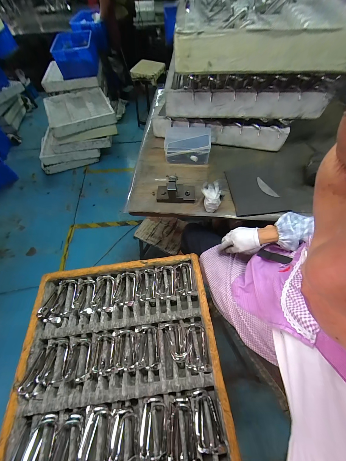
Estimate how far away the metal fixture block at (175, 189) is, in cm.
61.9
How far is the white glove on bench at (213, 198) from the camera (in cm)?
60.4
